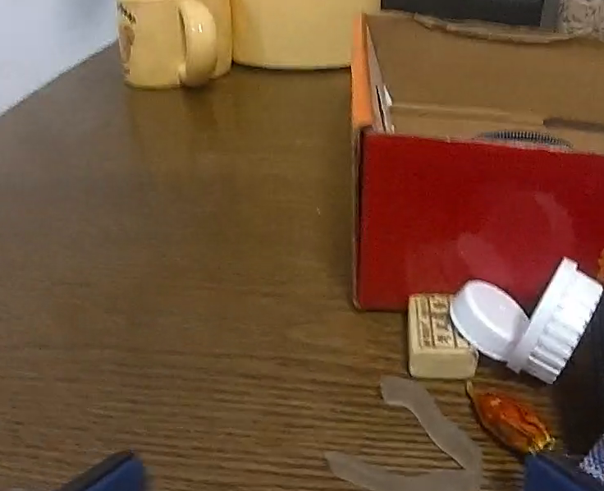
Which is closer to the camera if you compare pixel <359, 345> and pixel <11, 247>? Pixel <359, 345>
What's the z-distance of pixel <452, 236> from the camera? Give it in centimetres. 20.7 cm
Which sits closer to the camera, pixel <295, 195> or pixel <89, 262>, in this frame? Pixel <89, 262>
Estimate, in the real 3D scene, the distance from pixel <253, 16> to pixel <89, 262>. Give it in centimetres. 31.3 cm
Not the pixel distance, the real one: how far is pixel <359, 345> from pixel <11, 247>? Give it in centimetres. 18.1 cm
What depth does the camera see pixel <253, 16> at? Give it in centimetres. 49.8 cm
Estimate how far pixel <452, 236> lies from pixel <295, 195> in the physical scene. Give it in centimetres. 12.1 cm
